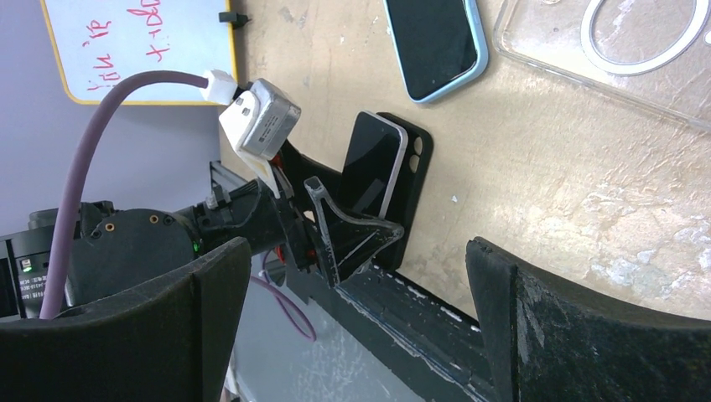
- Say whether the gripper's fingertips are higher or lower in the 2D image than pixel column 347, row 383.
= higher
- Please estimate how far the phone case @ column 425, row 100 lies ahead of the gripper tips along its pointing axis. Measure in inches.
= 6.7
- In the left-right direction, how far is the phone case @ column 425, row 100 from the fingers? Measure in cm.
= right 5.3
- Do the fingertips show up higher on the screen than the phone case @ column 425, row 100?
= no
